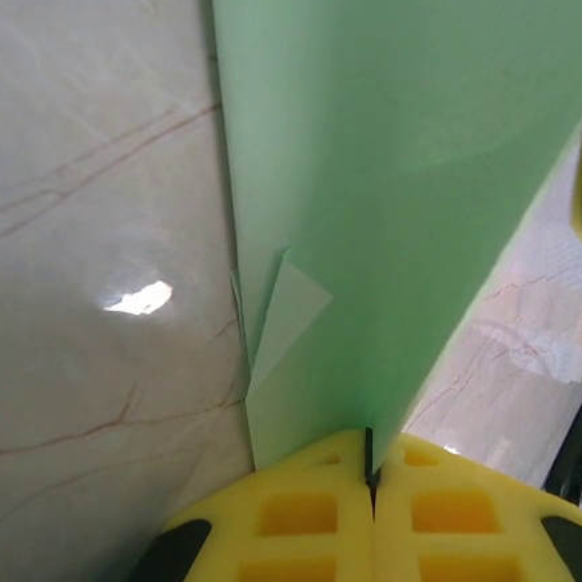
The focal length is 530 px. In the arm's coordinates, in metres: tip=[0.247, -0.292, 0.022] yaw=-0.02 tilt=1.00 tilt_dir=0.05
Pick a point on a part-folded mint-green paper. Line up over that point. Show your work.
Part-folded mint-green paper: at (410, 82)
Where the gripper would land: (341, 447)
Error right in the image ≈ -0.004 m
Error up in the image ≈ 0.064 m
Image right, in the arm's axes = (cos(yaw), sin(yaw)) = (cos(-0.02), sin(-0.02)) = (1.000, -0.020)
Image up, in the arm's axes = (-sin(yaw), cos(yaw)) = (0.020, 1.000)
Move = error right · image right + error up · image up = -0.004 · (1.000, -0.020) + 0.064 · (0.020, 1.000) = (-0.003, 0.064) m
Goal = tip + move = (0.247, -0.292) + (-0.003, 0.064) = (0.244, -0.228) m
Distance to move = √((-0.003)² + 0.064²) = 0.064 m
Already lined up (within 0.02 m)? 0.064 ≥ 0.02, so no
